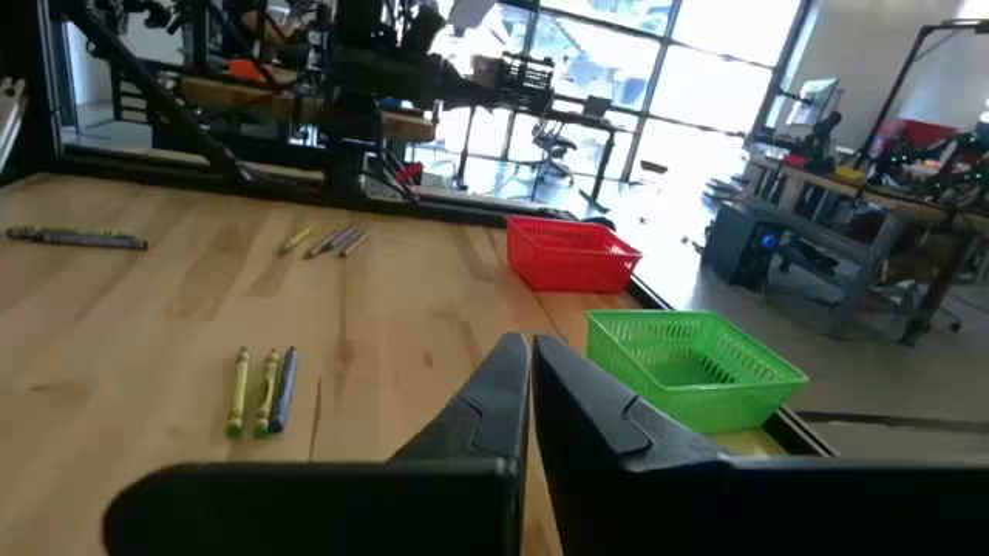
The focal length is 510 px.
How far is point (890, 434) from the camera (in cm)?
207.6
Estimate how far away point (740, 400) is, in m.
0.377
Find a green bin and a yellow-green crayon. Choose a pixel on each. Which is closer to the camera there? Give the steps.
Green bin: at (691, 363), depth ≈ 48.2 cm
Yellow-green crayon: at (235, 419), depth ≈ 30.4 cm
Comparison: 30.4 < 48.2
Answer: yellow-green crayon
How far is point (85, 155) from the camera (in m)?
0.636
